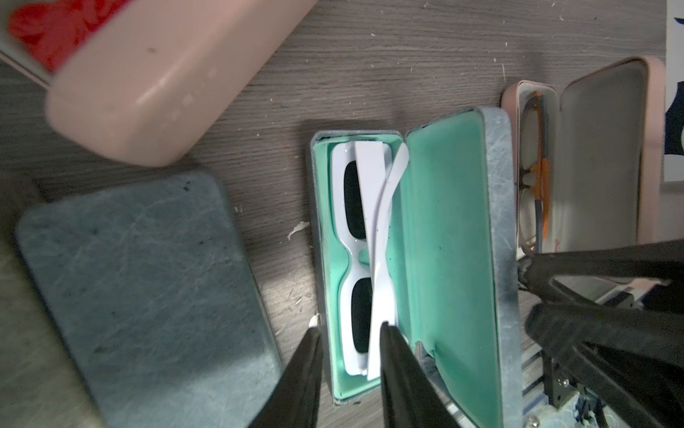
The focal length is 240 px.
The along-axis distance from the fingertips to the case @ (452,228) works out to 42mm.
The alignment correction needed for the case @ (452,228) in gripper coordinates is 53mm to the right and 24mm up.
